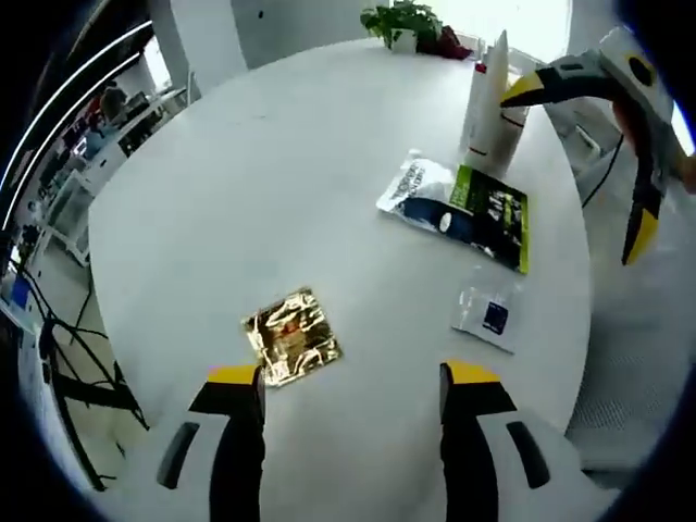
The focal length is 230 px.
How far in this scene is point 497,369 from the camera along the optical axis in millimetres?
136

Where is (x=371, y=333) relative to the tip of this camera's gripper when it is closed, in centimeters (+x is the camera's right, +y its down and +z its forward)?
(1.6, 0.2, 3.6)

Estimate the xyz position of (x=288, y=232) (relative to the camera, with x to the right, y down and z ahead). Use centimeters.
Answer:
(-6.0, -2.7, 20.9)

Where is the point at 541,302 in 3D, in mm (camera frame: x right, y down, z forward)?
(172, 39, 156)

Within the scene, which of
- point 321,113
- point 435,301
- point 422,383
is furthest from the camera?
point 321,113

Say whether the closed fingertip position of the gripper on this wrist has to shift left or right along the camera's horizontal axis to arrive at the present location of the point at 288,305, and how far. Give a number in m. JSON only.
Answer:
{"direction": "left", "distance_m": 0.048}

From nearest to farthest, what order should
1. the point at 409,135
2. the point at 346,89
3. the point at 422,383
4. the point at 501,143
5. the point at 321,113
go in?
the point at 422,383
the point at 501,143
the point at 409,135
the point at 321,113
the point at 346,89

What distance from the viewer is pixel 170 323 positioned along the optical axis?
0.555 feet

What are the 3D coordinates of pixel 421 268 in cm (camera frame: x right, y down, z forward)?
(5.6, 0.6, 18.3)

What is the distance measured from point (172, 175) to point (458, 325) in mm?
475

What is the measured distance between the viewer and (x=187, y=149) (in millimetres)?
343

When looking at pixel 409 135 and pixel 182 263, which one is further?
pixel 409 135

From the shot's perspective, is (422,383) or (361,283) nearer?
(422,383)

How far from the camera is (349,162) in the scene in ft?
0.835

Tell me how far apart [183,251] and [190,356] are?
0.121 m

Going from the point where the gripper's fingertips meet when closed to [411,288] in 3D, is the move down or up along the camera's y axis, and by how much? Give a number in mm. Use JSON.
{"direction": "up", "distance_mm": 29}

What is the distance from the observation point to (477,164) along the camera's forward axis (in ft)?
0.745

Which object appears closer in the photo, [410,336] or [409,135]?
[410,336]

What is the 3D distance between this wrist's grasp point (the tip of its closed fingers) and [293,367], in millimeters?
55

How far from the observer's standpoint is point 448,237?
7.68 inches

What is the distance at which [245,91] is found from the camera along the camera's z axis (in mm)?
494

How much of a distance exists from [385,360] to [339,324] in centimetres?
4.3

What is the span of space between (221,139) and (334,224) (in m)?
0.319

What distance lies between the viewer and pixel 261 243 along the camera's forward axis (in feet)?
0.675

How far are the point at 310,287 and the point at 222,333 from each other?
8.7 centimetres

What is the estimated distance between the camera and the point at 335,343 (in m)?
0.158

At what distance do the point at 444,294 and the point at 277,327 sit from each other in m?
0.132
